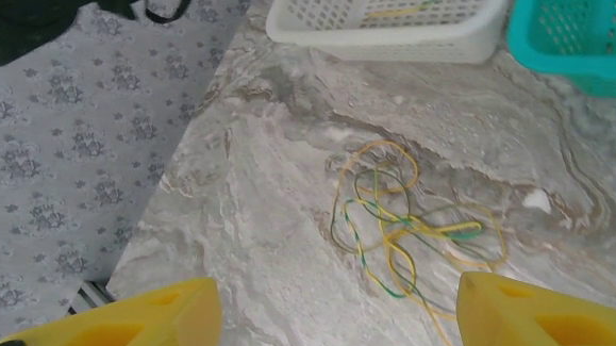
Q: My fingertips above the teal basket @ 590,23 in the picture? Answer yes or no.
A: No
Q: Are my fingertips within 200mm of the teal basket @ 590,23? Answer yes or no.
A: No
